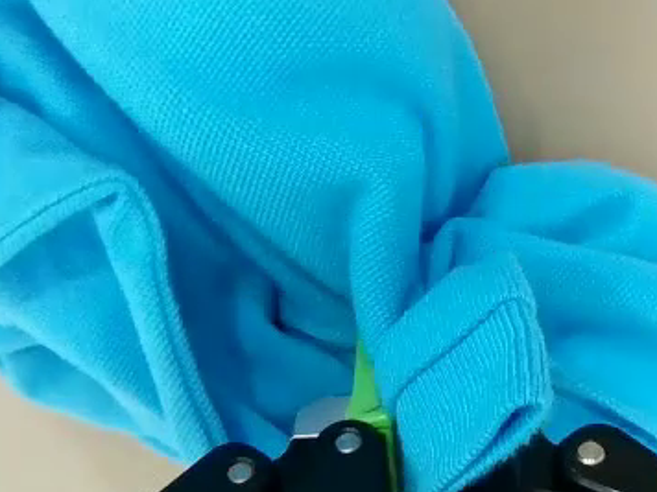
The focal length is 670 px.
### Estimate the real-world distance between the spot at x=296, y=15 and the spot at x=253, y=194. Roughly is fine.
3 cm

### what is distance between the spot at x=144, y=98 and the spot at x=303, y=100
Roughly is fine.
3 cm

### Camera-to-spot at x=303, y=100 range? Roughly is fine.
12 cm

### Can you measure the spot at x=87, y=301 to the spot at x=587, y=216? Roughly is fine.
11 cm

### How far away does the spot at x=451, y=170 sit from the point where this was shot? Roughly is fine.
13 cm

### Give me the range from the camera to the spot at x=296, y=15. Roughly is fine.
12 cm

